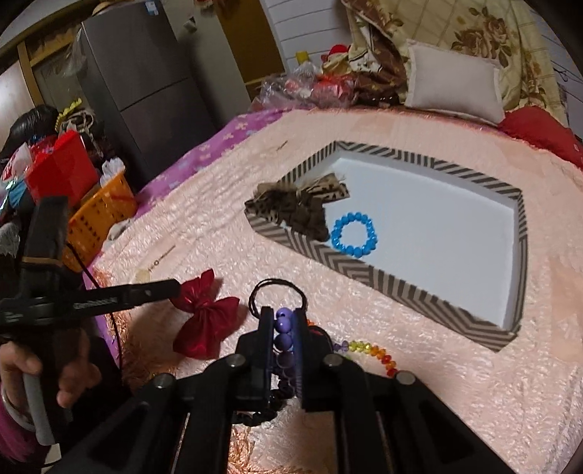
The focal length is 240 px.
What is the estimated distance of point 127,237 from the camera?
1.328 ft

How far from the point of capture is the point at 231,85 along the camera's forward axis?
1372mm

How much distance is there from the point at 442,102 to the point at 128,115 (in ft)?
4.736

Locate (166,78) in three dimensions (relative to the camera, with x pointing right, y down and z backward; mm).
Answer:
(-722, -973, -1024)

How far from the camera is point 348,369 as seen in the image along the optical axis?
67 millimetres

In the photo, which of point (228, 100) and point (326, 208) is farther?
point (228, 100)

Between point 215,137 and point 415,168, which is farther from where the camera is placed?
point 215,137

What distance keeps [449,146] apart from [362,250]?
14.12 inches

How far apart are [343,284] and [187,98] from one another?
151.0 cm

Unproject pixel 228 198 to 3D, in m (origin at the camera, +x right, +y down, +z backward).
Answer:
(-0.116, -0.072, -0.422)

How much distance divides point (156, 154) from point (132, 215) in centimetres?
83.6

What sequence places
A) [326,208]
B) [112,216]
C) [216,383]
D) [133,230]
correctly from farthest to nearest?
[112,216], [133,230], [326,208], [216,383]

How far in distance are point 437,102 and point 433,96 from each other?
0.028 meters

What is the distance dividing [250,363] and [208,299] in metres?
0.180

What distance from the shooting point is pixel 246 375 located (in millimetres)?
69

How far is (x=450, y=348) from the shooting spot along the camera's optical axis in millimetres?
150

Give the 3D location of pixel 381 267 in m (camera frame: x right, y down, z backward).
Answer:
(0.093, 0.031, -0.229)

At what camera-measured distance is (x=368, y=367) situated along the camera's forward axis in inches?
6.40

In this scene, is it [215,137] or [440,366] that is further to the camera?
[215,137]

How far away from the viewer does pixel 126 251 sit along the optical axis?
383 mm

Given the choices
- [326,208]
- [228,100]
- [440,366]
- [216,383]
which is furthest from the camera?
[228,100]

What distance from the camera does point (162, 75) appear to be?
996 mm

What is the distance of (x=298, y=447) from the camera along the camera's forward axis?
0.410ft
